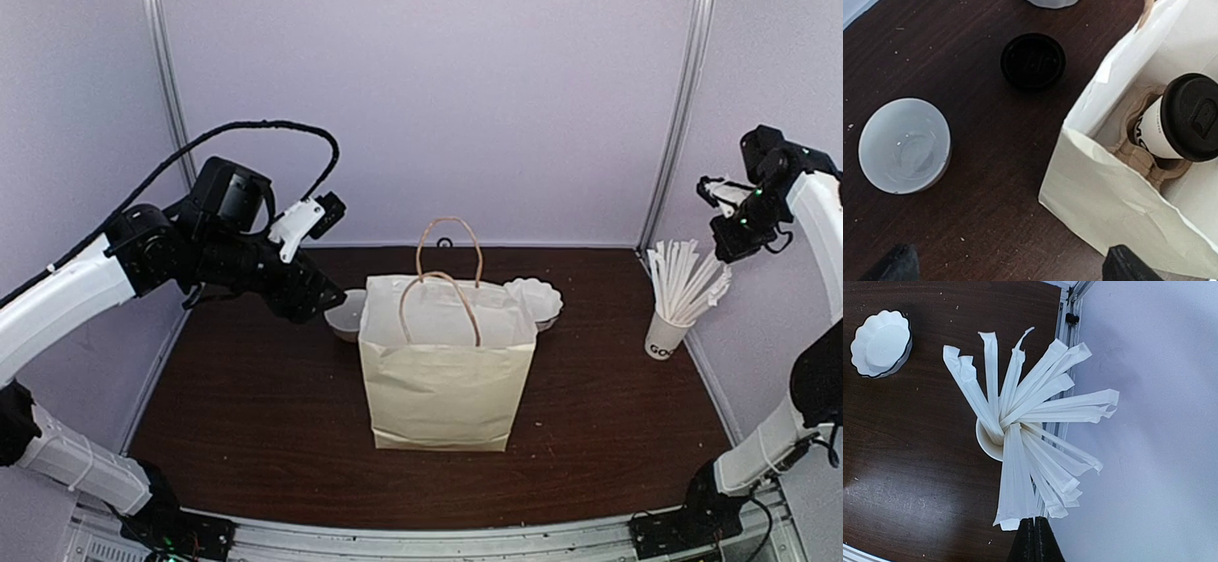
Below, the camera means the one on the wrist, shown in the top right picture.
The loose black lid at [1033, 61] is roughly 9.1 cm across.
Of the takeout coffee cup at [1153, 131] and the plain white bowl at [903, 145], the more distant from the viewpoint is the plain white bowl.
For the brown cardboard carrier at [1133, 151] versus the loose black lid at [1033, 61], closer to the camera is the brown cardboard carrier.
